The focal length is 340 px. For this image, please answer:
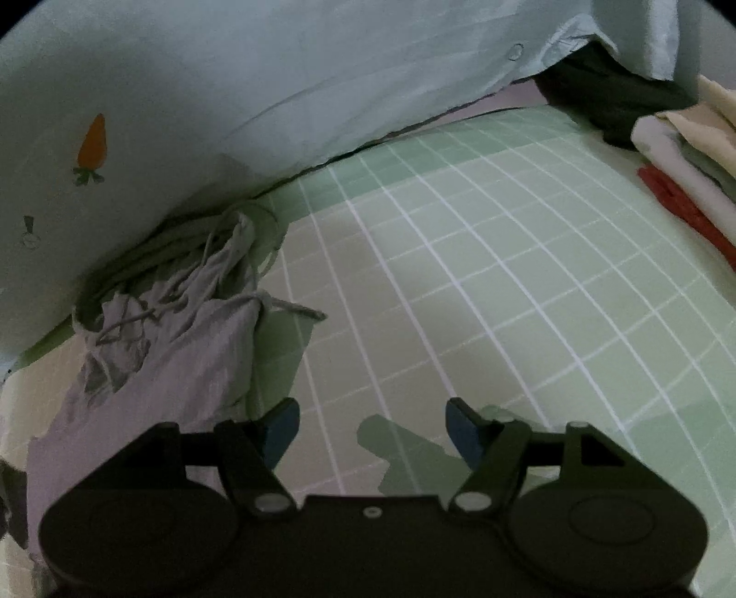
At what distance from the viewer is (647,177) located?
9.10 inches

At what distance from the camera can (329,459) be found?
17.6 centimetres

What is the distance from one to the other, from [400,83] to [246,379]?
29.2 cm

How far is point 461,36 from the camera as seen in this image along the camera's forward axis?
238 millimetres

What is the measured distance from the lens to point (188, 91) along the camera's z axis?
190 millimetres

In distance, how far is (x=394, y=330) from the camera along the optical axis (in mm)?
216

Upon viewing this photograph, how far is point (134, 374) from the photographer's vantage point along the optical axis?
24.0 cm

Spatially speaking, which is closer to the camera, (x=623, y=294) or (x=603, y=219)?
(x=623, y=294)

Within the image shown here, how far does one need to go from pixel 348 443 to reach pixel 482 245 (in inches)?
6.51

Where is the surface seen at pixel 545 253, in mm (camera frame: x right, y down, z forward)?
(121, -49, 221)

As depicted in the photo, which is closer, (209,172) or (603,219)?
(603,219)

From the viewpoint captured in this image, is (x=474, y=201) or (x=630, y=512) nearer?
(x=630, y=512)

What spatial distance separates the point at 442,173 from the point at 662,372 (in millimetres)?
258

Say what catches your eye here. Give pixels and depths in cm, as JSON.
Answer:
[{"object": "dark garment", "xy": [598, 92], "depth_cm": 27.2}, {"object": "green checked sheet", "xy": [506, 275], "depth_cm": 21.8}]

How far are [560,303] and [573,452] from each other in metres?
0.15

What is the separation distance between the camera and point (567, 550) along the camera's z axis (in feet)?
0.12

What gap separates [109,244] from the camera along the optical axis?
274 mm

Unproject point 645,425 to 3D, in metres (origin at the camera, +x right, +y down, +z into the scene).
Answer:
(0.145, 0.056, 0.137)
